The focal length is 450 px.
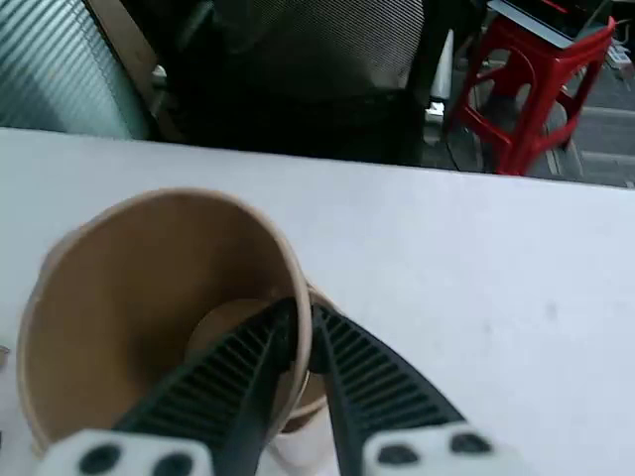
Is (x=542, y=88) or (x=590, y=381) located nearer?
(x=590, y=381)

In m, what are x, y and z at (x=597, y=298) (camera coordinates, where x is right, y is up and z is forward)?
(0.248, -0.056, 0.412)

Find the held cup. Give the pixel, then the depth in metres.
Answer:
(138,297), 0.174 metres

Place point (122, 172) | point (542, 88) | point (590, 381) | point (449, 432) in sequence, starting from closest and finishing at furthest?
point (449, 432) → point (590, 381) → point (122, 172) → point (542, 88)

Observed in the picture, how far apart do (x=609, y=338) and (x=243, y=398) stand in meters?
0.402

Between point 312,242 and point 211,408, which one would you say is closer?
point 211,408

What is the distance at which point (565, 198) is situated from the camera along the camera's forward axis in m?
0.472

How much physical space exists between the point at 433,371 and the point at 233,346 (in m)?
0.307

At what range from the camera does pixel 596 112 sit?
1.611 m

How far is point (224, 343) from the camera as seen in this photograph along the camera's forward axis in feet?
0.356

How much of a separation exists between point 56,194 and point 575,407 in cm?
56.8

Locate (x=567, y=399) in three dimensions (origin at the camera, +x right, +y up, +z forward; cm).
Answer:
(19.6, -13.1, 36.7)

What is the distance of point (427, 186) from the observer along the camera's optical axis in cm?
48.9

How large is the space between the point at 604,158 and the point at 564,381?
1393mm

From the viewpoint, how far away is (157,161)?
54.0 centimetres

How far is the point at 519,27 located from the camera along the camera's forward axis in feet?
3.320

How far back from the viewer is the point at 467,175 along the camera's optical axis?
494 millimetres

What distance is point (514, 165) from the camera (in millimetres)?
1277
